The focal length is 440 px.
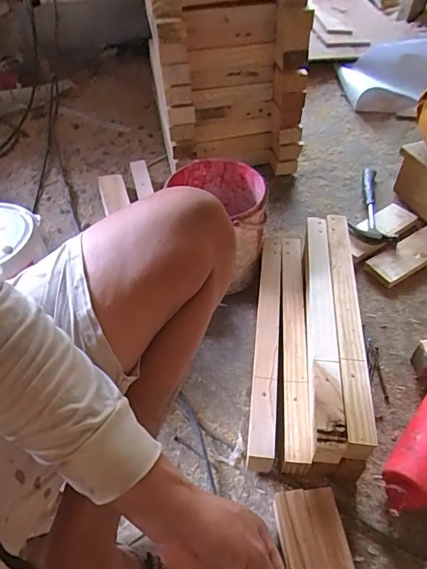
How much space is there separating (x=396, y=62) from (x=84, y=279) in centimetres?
135.0

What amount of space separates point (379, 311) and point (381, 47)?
96.5 centimetres

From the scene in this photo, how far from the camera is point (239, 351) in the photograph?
2.527ft

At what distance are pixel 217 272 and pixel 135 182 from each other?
67.5 centimetres

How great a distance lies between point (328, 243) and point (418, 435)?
342 mm

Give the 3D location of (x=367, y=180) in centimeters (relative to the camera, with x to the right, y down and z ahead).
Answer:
(36.1, -24.4, 102.8)

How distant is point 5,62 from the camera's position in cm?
148.8

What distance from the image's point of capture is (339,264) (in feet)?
2.447

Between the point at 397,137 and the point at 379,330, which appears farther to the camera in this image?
the point at 397,137

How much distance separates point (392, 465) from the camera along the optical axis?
0.586 metres

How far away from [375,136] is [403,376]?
724 mm

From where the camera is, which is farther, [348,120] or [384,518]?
[348,120]

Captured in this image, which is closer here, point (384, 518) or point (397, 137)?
point (384, 518)

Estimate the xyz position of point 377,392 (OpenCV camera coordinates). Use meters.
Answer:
(0.269, 0.177, 0.717)

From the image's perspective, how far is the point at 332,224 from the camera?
816mm

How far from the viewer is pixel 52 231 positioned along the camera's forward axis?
100.6 centimetres

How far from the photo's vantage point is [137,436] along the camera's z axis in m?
0.358

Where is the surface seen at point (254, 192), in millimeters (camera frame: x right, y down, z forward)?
(80, -177, 840)

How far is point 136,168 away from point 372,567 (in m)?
0.916

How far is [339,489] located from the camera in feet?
2.009

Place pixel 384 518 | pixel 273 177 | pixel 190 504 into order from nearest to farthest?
pixel 190 504 → pixel 384 518 → pixel 273 177

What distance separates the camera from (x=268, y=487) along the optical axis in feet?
2.027

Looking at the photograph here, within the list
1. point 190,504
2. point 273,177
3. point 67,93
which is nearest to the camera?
point 190,504
